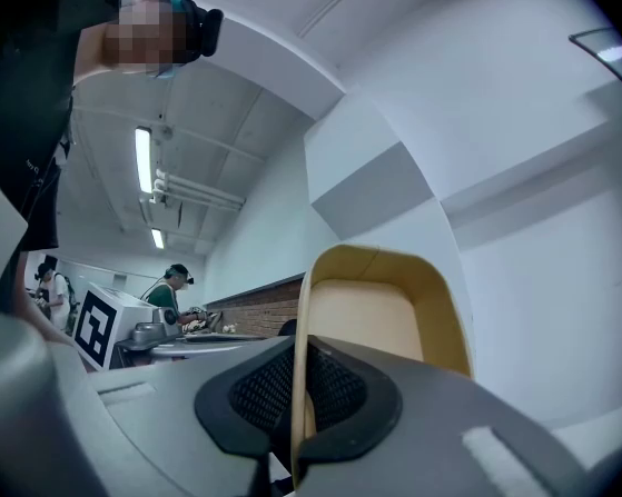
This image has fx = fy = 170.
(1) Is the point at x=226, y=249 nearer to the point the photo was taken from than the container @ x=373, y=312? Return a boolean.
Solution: false
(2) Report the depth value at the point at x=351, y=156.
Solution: approximately 21.8 inches
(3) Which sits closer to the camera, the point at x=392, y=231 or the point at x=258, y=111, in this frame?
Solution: the point at x=392, y=231
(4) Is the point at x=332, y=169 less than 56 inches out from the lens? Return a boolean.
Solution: true
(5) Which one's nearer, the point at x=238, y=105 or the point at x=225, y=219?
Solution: the point at x=238, y=105
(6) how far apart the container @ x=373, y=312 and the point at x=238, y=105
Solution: approximately 86.8 inches
